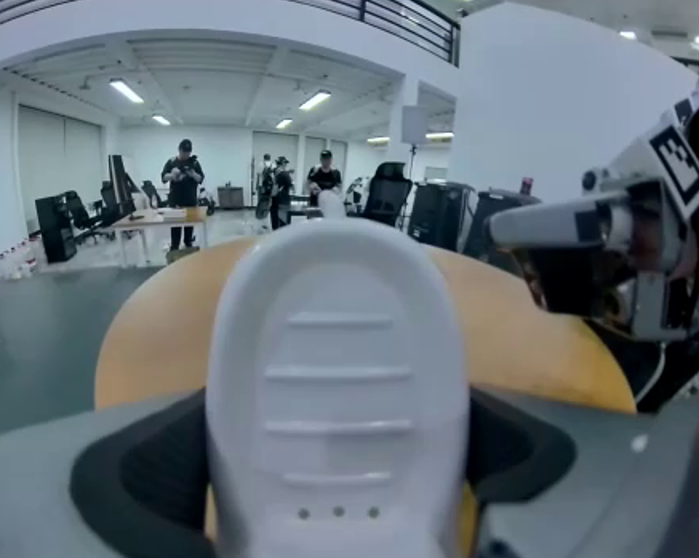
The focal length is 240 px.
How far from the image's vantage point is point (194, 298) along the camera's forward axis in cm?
34.4

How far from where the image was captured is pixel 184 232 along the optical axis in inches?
104.87

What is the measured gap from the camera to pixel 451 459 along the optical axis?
72 millimetres

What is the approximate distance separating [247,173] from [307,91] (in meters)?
2.21

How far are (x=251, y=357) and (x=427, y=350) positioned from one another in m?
0.06

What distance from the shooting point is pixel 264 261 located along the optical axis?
78 millimetres

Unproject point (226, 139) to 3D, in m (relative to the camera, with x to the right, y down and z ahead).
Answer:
(-2.430, -2.820, 4.039)

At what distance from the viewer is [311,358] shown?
0.07m

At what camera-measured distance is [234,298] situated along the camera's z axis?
7.4 centimetres

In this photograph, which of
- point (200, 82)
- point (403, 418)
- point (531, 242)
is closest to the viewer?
point (403, 418)

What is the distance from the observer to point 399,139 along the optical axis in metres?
2.42

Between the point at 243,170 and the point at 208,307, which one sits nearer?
the point at 208,307

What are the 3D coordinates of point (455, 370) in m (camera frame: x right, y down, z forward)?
(0.036, 0.031, 0.076)

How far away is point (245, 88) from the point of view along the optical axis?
272.3 cm

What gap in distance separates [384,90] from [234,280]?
12.690ft

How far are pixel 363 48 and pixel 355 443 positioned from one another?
2960mm

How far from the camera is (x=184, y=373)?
0.705ft

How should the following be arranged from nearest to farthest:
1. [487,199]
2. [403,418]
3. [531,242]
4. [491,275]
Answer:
1. [403,418]
2. [531,242]
3. [491,275]
4. [487,199]

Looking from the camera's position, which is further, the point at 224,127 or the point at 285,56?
the point at 224,127

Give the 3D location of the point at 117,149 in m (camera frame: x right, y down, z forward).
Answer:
(-4.495, -2.563, 3.116)

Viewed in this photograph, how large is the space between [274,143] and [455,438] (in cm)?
537.8

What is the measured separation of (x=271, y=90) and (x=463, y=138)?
2.73 meters

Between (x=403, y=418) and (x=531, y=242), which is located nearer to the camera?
(x=403, y=418)
